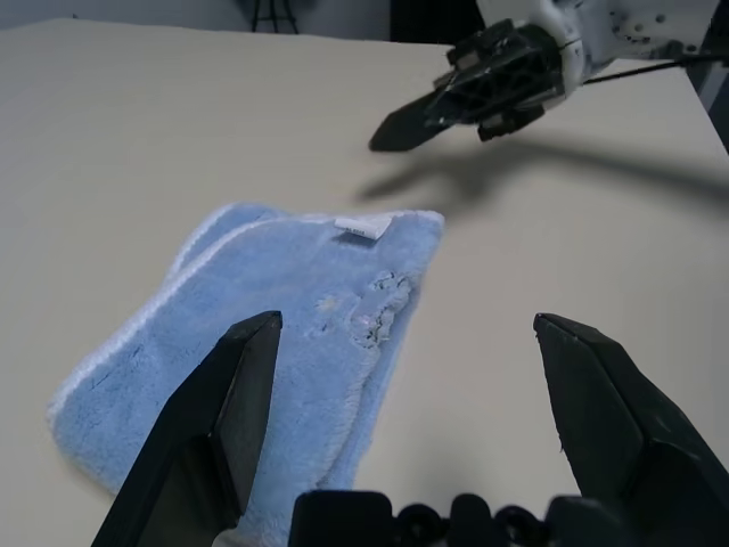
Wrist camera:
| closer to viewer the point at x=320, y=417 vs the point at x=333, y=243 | The point at x=320, y=417. |
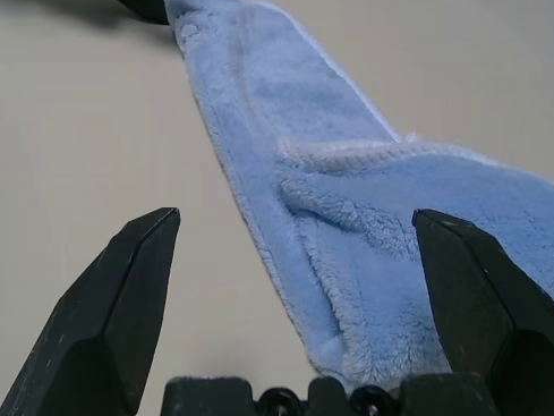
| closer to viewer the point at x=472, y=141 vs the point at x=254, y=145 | The point at x=254, y=145. |
